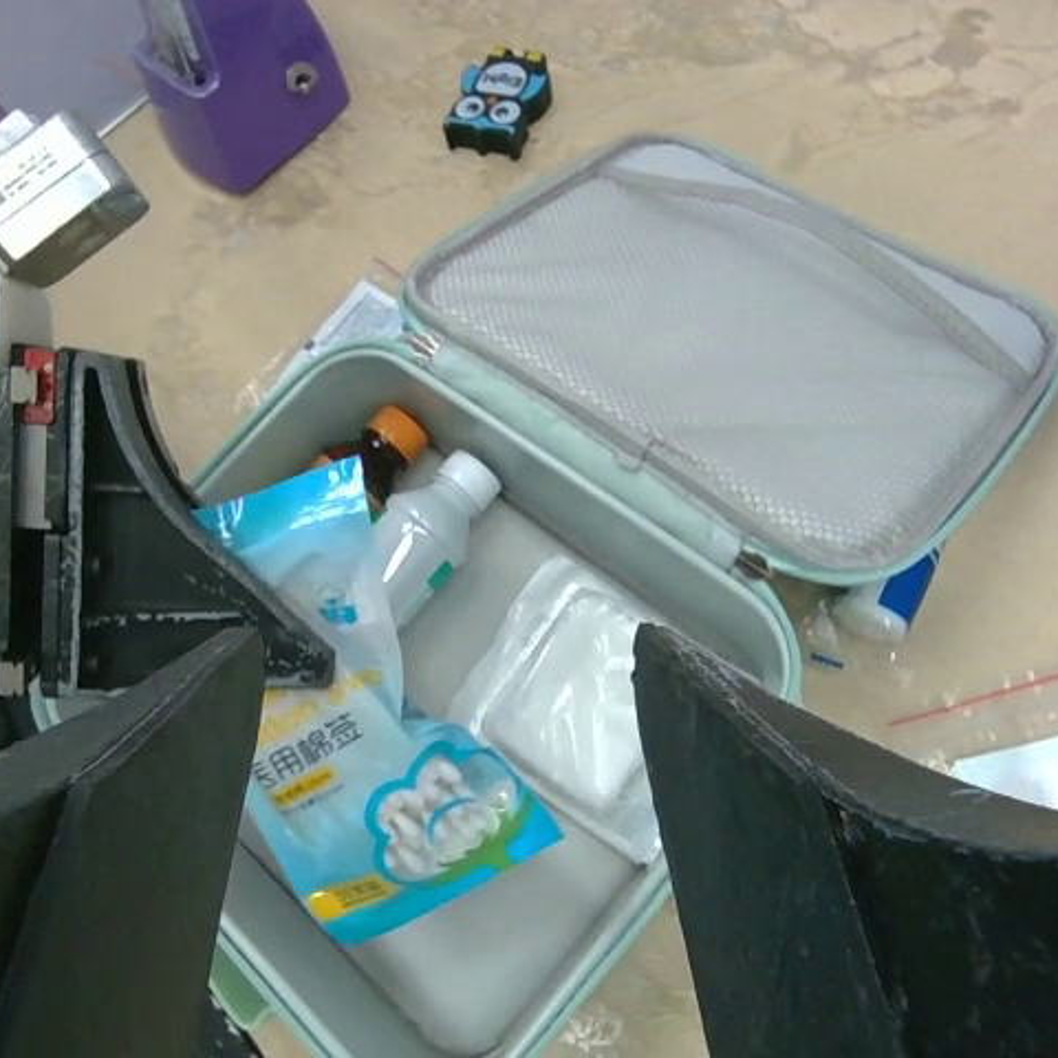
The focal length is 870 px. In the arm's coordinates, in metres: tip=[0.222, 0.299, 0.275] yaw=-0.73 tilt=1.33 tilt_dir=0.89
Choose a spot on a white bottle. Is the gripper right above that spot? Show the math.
White bottle: pixel (422, 530)
Spot straight below the gripper: (572, 826)
Offset right in the picture ≈ -0.055 m
Offset up in the picture ≈ 0.123 m
Picture right, in the arm's axes = (cos(yaw), sin(yaw)) = (cos(-0.73), sin(-0.73)) = (0.745, -0.667)
Picture up, in the arm's axes = (-sin(yaw), cos(yaw)) = (0.667, 0.745)
Move = offset right * picture right + offset up * picture up = -0.055 * (0.745, -0.667) + 0.123 * (0.667, 0.745) = (0.041, 0.128) m
Goal = tip + move = (0.222, 0.299) + (0.041, 0.128) = (0.263, 0.427) m
Length of the move = sqrt(0.041^2 + 0.128^2) = 0.134 m
Lined up (within 0.02 m)? 0.134 >= 0.02, so no
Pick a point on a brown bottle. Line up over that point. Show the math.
Brown bottle: pixel (393, 439)
Spot straight below the gripper: (572, 826)
Offset right in the picture ≈ -0.072 m
Offset up in the picture ≈ 0.176 m
Picture right, in the arm's axes = (cos(yaw), sin(yaw)) = (cos(-0.73), sin(-0.73)) = (0.745, -0.667)
Picture up, in the arm's axes = (-sin(yaw), cos(yaw)) = (0.667, 0.745)
Move = offset right * picture right + offset up * picture up = -0.072 * (0.745, -0.667) + 0.176 * (0.667, 0.745) = (0.064, 0.179) m
Goal = tip + move = (0.222, 0.299) + (0.064, 0.179) = (0.286, 0.478) m
Length of the move = sqrt(0.064^2 + 0.179^2) = 0.190 m
Lined up already (within 0.02 m)? 0.190 >= 0.02, so no
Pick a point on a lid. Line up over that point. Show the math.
Lid: pixel (823, 384)
Spot straight below the gripper: (572, 826)
Offset right in the picture ≈ 0.120 m
Offset up in the picture ≈ 0.165 m
Picture right, in the arm's axes = (cos(yaw), sin(yaw)) = (cos(-0.73), sin(-0.73)) = (0.745, -0.667)
Picture up, in the arm's axes = (-sin(yaw), cos(yaw)) = (0.667, 0.745)
Move = offset right * picture right + offset up * picture up = 0.120 * (0.745, -0.667) + 0.165 * (0.667, 0.745) = (0.199, 0.043) m
Goal = tip + move = (0.222, 0.299) + (0.199, 0.043) = (0.421, 0.342) m
Length of the move = sqrt(0.199^2 + 0.043^2) = 0.204 m
Lined up already (within 0.02 m)? 0.204 >= 0.02, so no
